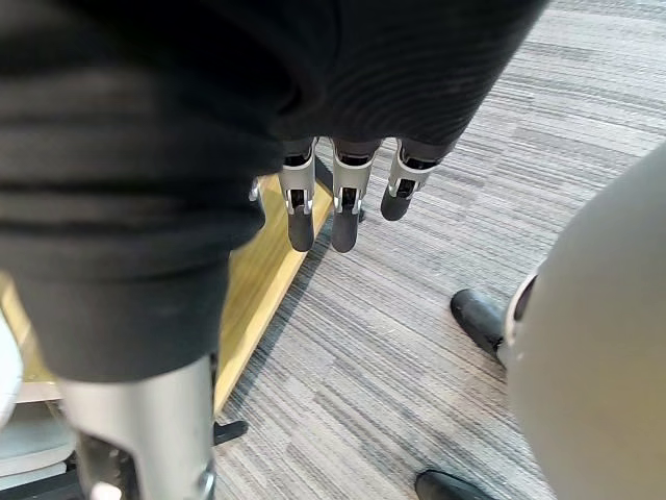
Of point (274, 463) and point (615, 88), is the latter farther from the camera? Nope.
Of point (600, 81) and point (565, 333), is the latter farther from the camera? Nope.
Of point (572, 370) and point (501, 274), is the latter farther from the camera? Yep.
